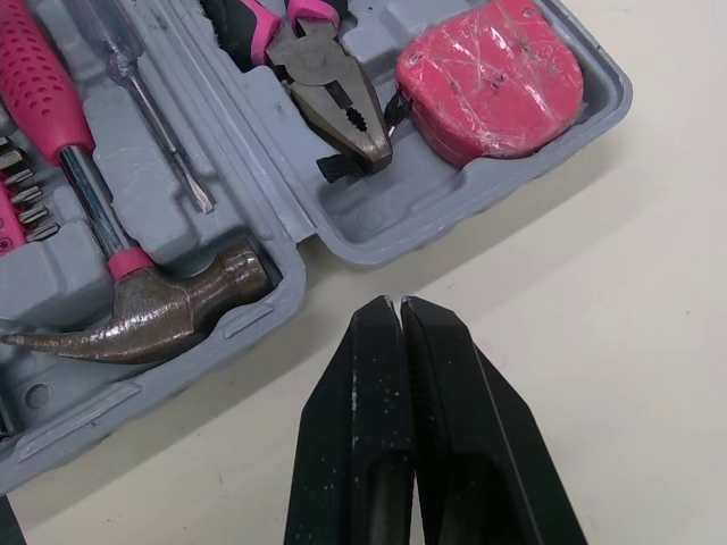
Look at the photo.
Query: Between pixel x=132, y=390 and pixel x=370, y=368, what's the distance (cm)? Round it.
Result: 8 centimeters.
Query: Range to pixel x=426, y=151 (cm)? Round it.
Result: 16 centimeters.
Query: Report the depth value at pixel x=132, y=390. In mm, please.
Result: 119 millimeters.
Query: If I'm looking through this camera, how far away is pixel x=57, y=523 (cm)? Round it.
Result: 13 centimeters.
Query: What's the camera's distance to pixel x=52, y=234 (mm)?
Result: 140 millimeters.
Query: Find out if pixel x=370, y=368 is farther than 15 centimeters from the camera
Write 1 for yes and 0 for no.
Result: 0
